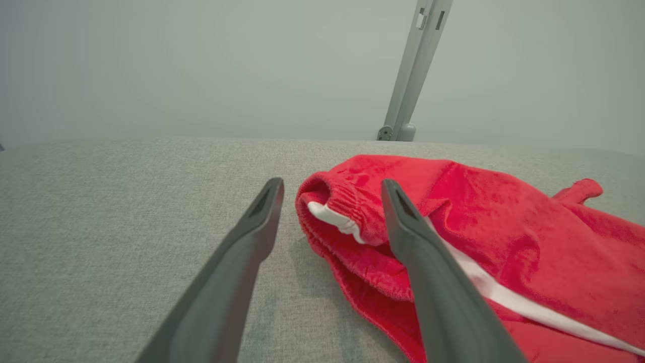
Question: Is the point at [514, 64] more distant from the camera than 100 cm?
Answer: no

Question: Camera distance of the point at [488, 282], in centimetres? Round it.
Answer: 14 cm

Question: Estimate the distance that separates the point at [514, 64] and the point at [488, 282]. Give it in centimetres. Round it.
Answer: 64 cm

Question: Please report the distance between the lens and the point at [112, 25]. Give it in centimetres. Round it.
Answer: 44 cm

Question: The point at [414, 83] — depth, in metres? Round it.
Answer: 0.58 m

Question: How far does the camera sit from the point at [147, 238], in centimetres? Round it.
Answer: 18 cm

